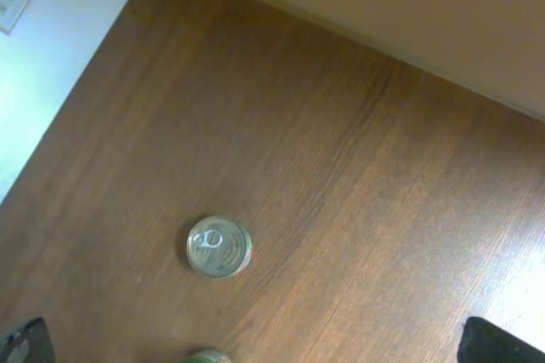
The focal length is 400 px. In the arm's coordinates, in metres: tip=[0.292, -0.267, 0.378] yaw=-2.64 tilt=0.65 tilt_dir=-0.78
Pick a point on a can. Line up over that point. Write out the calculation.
Can: at (220, 238)
Spot straight below the gripper: (329, 286)
Gap right in the picture ≈ -0.127 m
Gap up in the picture ≈ 0.056 m
Picture right, in the arm's axes = (cos(yaw), sin(yaw)) = (cos(-2.64), sin(-2.64)) = (-0.877, -0.481)
Picture up, in the arm's axes = (-sin(yaw), cos(yaw)) = (0.481, -0.877)
Move = gap right · picture right + gap up · picture up = -0.127 · (-0.877, -0.481) + 0.056 · (0.481, -0.877) = (0.138, 0.012) m
Target = tip + move = (0.292, -0.267) + (0.138, 0.012) = (0.430, -0.255) m
Distance to move = √(0.138² + 0.012²) = 0.139 m
Lined up before the move (within 0.02 m)? 0.139 ≥ 0.02, so no
